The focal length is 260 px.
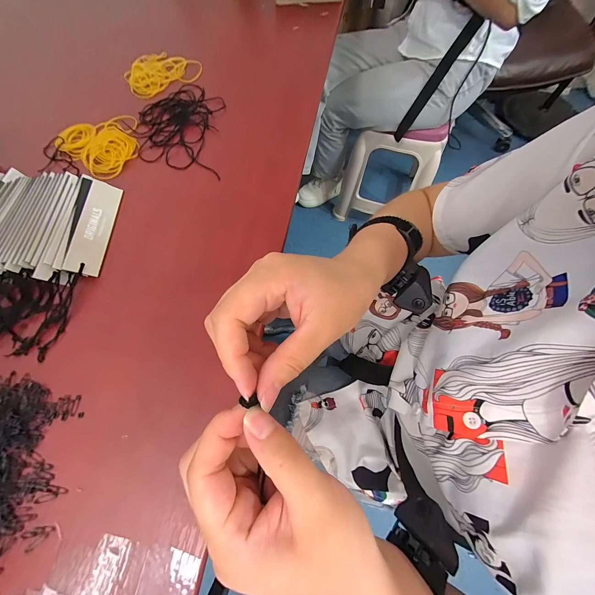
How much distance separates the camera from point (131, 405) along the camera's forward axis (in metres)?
0.253

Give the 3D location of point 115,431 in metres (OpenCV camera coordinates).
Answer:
(-0.169, 0.125, 0.244)

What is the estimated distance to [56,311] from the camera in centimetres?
28.6

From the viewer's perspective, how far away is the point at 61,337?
279 millimetres

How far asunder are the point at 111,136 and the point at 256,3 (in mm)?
452

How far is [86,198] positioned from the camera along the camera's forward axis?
0.320 metres

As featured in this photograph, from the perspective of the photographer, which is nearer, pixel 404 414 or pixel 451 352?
pixel 451 352

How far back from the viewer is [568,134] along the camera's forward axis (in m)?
0.197

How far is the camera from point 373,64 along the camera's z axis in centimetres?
81.8

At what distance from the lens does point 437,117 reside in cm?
81.1

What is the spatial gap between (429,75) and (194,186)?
800mm

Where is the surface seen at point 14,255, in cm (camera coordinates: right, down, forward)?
(-30.8, -4.6, 28.5)

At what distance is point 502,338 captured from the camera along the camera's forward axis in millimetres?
203

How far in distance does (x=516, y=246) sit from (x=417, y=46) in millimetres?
893

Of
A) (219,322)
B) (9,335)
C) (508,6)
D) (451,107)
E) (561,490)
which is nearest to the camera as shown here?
(219,322)

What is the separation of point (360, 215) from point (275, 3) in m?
0.848

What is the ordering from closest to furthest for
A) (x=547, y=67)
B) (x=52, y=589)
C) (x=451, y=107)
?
(x=52, y=589)
(x=451, y=107)
(x=547, y=67)

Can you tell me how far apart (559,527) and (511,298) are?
145 millimetres

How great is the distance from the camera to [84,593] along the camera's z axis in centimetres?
20.4

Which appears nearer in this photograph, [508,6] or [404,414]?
[404,414]

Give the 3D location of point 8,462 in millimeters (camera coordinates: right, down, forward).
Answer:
(-260, 148, 235)

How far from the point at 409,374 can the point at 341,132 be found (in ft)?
3.141
